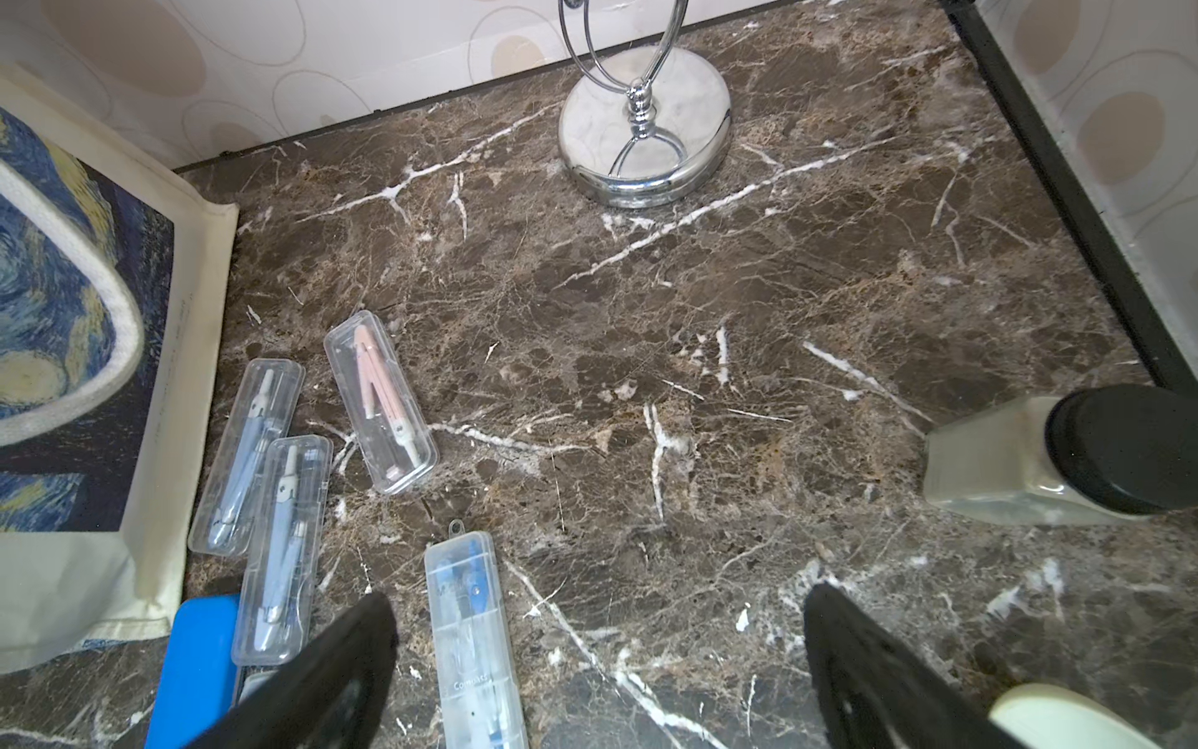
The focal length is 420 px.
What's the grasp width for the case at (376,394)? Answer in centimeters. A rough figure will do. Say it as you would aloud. Five centimetres.
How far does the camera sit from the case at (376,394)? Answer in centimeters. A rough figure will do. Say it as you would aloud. Thirty-two centimetres.
